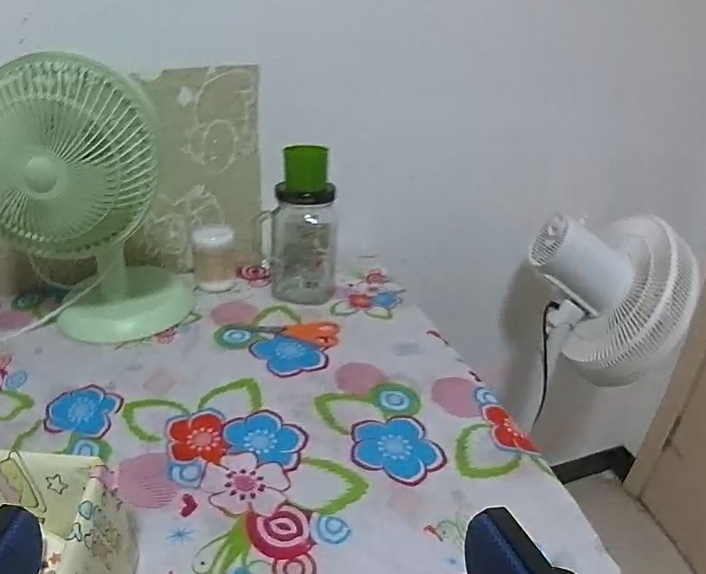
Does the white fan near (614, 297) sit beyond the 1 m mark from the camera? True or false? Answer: false
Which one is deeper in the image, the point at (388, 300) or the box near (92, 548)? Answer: the point at (388, 300)
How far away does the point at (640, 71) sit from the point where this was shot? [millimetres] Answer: 841 mm
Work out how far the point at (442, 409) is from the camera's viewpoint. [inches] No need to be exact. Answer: 19 in
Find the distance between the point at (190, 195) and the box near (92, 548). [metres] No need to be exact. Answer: 0.54 m
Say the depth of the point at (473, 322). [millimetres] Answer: 949 mm
